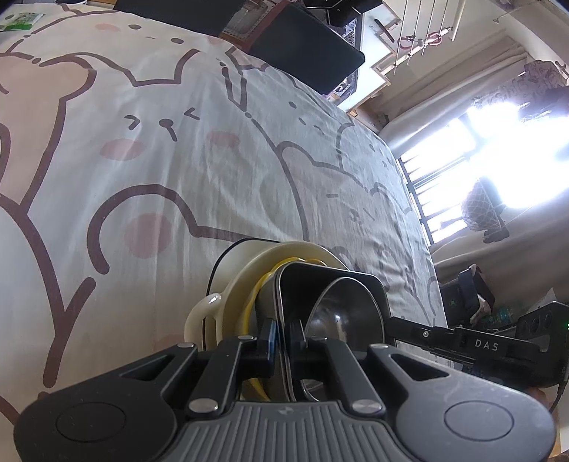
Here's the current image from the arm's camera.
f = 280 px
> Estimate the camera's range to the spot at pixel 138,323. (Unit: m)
0.192 meters or so.
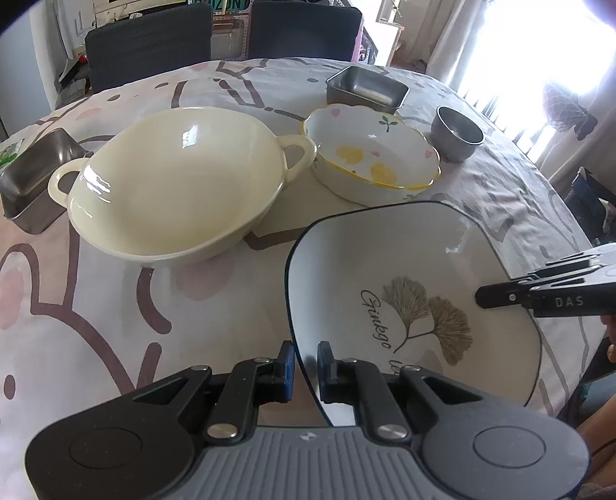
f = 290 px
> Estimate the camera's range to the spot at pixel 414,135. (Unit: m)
0.294 meters or so.
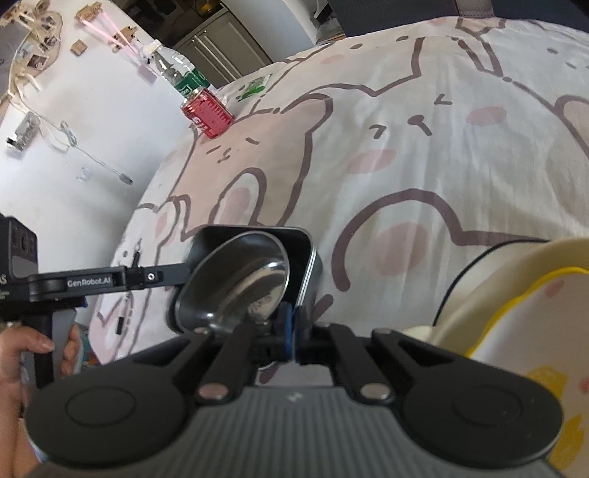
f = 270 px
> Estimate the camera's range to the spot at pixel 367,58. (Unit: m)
0.372 meters or so.
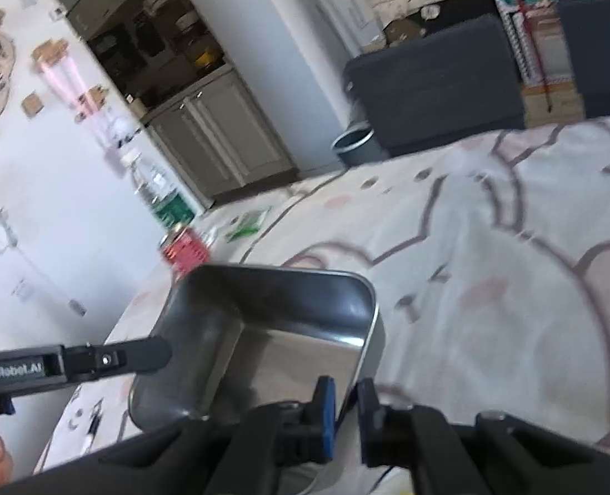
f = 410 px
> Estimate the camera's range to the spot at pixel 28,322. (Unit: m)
0.961 meters or so.
